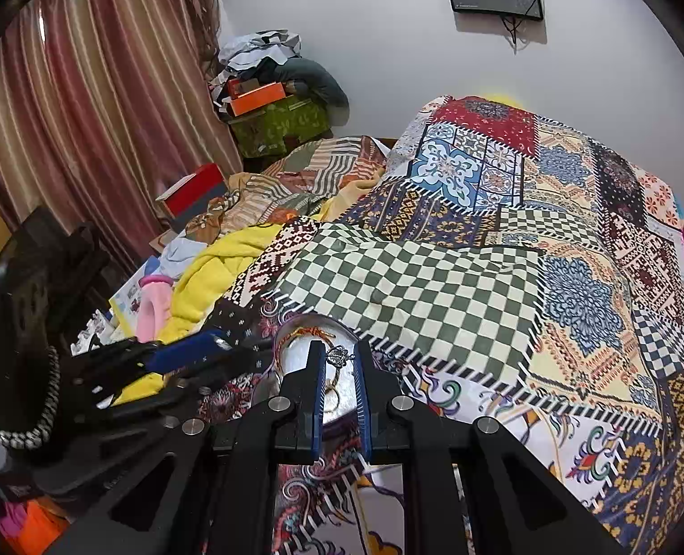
- I need the depth offset of pixel <153, 146> relative to the small silver charm @ <338, 356>, please. Answer in centimetres.
- 99.4 centimetres.
- I need the depth offset of pixel <535, 102> relative to pixel <275, 404>, please. Answer in centimetres.
- 75.2 centimetres.
- I need the depth offset of pixel <531, 123> relative to pixel <213, 408>, please. Answer in centimetres.
- 22.9 centimetres.
- does the camera sit more than 10 centimetres from pixel <381, 484>
- Yes.
- Report the depth value at pixel <278, 52>. Answer in centimetres.
- 106.1 centimetres.
- Estimate how far the small silver charm @ <338, 356> lies from pixel <278, 52> in the physical scene. Answer in centimetres.
- 153.0 centimetres.
- I need the actual distance from pixel <275, 404> to pixel <213, 408>, not the on-screen one. Answer in centimetres.
- 20.1 centimetres.
